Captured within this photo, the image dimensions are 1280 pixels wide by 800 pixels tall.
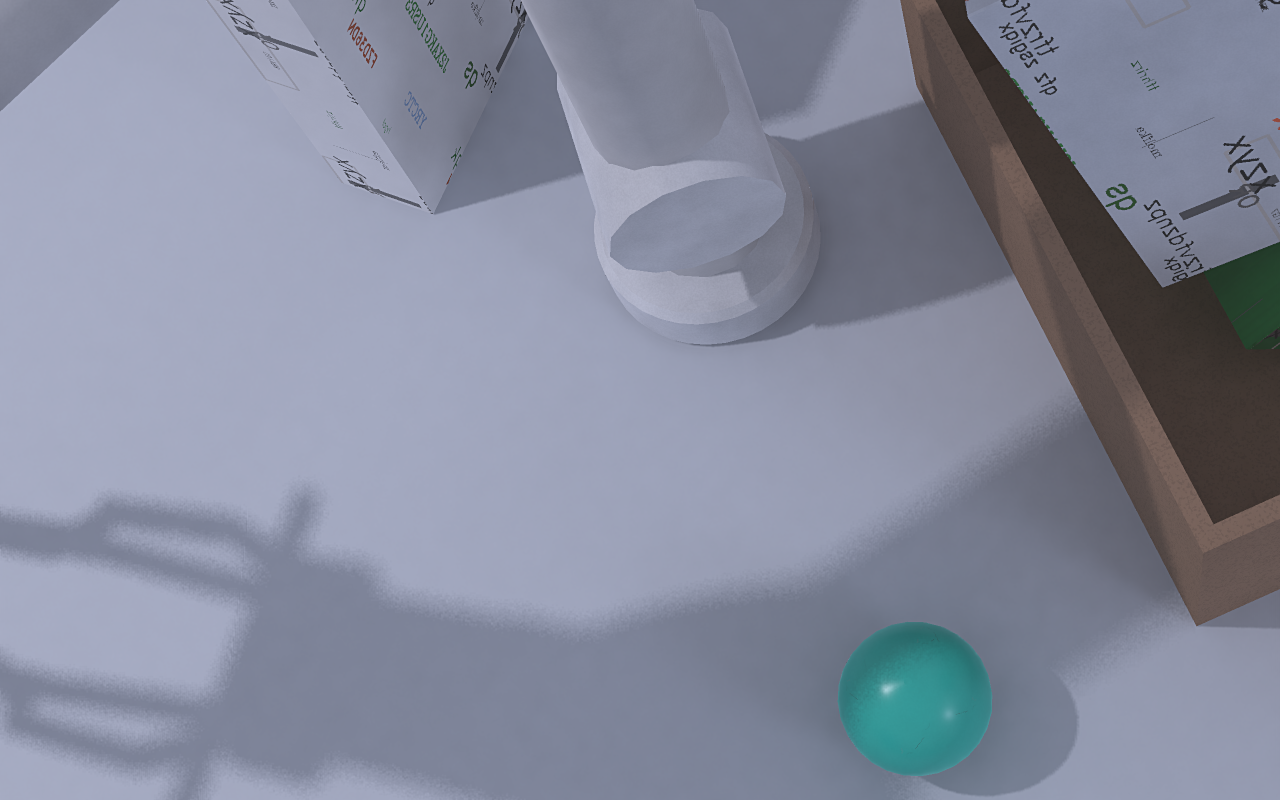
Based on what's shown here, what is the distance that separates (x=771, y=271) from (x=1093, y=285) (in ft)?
0.495

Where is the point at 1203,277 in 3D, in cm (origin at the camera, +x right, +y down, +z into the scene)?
(26.1, -5.7, 111.2)

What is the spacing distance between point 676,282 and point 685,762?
0.733 feet

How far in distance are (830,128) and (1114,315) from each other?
170 mm

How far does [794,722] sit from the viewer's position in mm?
1082

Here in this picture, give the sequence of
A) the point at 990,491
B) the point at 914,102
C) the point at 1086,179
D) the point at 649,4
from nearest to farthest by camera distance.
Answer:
the point at 649,4, the point at 1086,179, the point at 990,491, the point at 914,102

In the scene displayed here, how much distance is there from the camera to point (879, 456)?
111.6 centimetres

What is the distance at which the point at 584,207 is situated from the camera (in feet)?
3.900

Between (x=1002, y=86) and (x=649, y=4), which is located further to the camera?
(x=1002, y=86)

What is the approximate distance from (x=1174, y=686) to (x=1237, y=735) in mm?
34

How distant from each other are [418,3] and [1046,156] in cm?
30.7

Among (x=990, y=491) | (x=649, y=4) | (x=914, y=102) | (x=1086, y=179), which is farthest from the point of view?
(x=914, y=102)

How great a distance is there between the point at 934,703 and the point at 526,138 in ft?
1.227

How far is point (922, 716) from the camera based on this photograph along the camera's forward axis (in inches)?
39.70

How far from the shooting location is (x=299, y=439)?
117.7 centimetres

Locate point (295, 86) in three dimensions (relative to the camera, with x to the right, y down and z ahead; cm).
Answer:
(-15.8, -14.4, 110.2)

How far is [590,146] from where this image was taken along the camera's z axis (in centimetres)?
103.9

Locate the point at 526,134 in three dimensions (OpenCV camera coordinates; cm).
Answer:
(-5.7, -13.4, 120.9)

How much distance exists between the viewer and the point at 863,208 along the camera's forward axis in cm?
115.9

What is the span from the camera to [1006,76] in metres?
1.165

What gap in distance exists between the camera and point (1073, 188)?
3.736 feet

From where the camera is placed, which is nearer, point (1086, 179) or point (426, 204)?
point (1086, 179)
